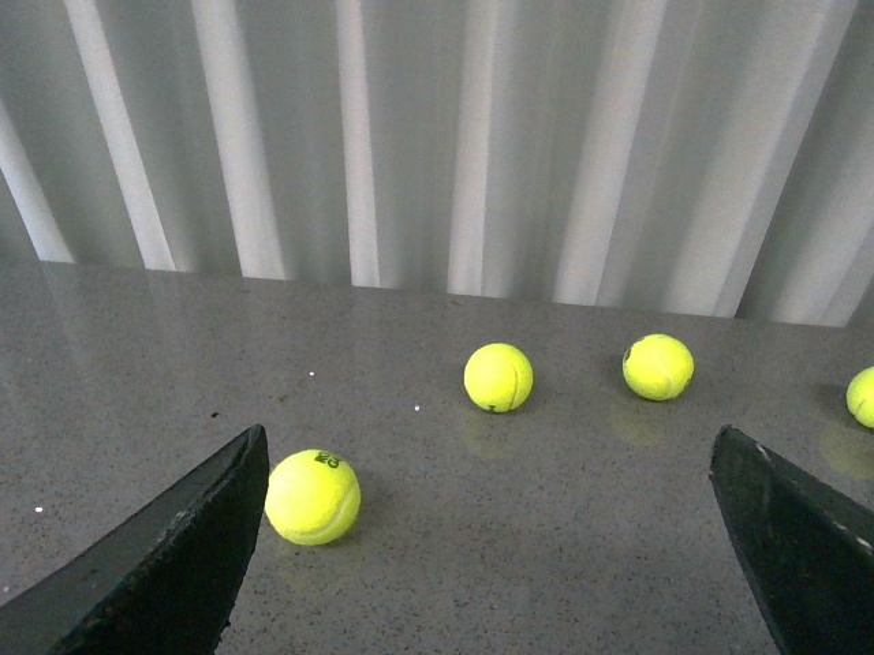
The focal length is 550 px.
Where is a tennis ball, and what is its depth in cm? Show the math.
Pixel: (312, 498)
Opposite edges: (305, 545), (322, 451)
Apparent size = √((322 - 305)² + (545 - 451)²) = 96 px
True size ≈ 6.4 cm
Distance = focal length · true size / apparent size = 550 · 6.4 / 96 = 36.7 cm
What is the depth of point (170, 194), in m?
0.706
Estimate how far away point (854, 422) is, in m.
0.556
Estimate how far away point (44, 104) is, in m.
0.669
